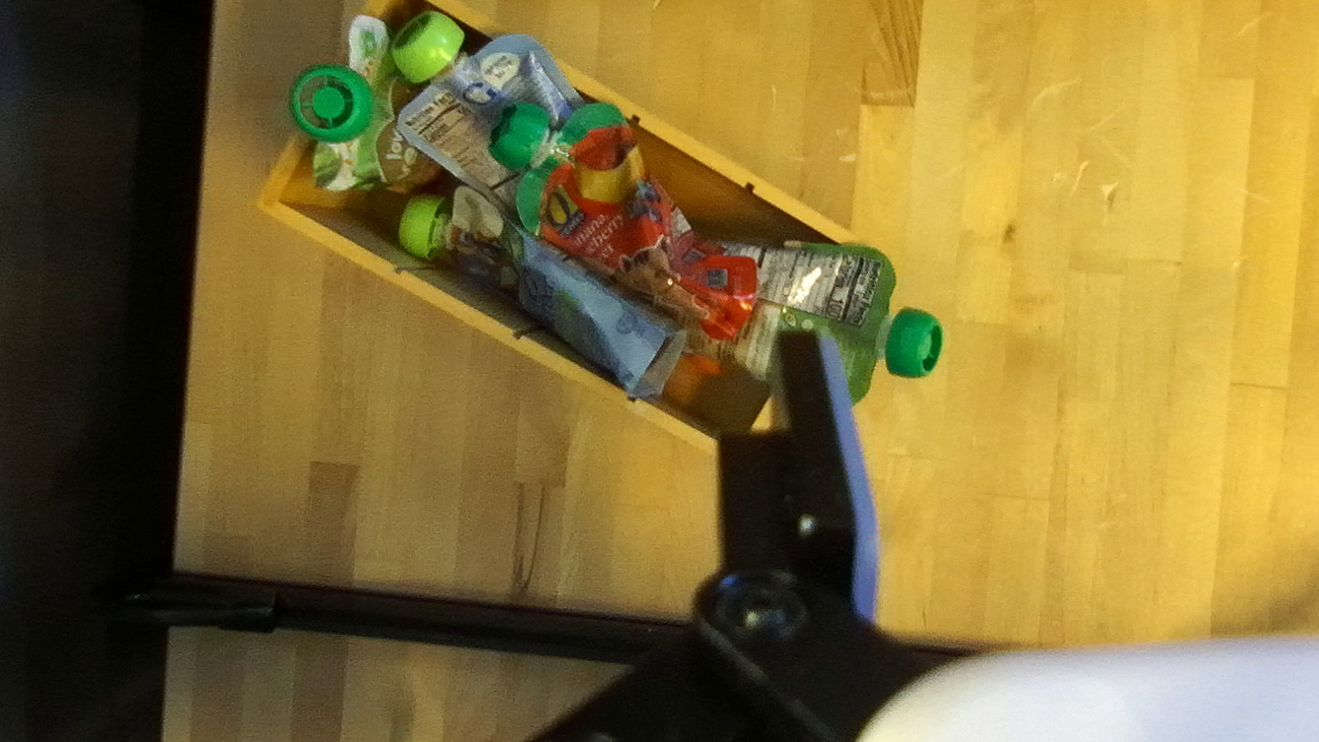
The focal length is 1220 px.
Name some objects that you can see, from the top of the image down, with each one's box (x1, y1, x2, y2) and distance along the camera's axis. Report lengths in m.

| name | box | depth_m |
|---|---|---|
| food pouch | [290, 15, 439, 191] | 0.506 |
| food pouch | [397, 35, 585, 210] | 0.570 |
| food pouch | [513, 123, 759, 340] | 0.564 |
| food pouch | [398, 186, 686, 400] | 0.565 |

